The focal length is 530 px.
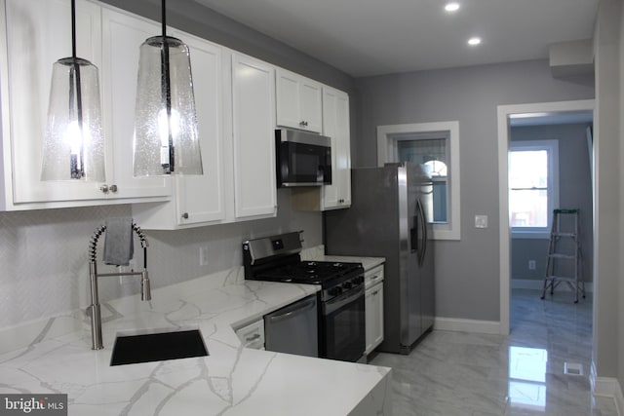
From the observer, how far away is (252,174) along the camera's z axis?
3.36 meters

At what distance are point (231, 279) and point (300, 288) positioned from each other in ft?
1.72

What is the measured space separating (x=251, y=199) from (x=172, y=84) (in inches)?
71.2

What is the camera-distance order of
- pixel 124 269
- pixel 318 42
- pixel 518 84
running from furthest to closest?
pixel 518 84, pixel 318 42, pixel 124 269

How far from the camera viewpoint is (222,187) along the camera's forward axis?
3.07 meters

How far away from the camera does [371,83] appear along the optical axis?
5.80 m

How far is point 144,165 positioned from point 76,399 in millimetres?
756

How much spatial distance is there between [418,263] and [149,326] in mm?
3090

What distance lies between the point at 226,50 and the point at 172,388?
2.07 m

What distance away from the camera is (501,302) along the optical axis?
17.4 feet

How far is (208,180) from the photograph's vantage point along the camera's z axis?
9.67 ft

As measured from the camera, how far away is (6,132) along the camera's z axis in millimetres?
1868

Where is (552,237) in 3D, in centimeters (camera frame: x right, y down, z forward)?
(330, 40, 734)

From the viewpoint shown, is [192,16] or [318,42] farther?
[318,42]

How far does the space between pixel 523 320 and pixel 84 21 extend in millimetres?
5379

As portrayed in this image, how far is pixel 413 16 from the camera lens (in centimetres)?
376

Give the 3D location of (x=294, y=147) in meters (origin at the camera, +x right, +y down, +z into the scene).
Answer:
(-0.12, -0.42, 3.70)

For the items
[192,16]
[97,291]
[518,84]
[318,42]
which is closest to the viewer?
[97,291]

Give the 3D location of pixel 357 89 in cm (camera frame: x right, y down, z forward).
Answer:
(50, -130, 586)

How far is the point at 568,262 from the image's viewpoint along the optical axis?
7488 mm

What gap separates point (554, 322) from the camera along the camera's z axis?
5793 mm

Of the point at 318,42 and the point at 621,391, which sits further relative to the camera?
the point at 318,42

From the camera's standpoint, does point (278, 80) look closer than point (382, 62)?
Yes
